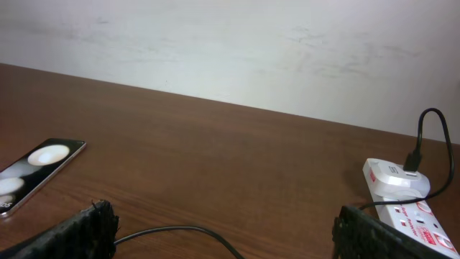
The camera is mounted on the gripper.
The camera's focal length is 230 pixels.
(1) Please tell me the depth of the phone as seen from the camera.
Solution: 33.6 cm
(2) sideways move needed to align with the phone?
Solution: 29.5 cm to the left
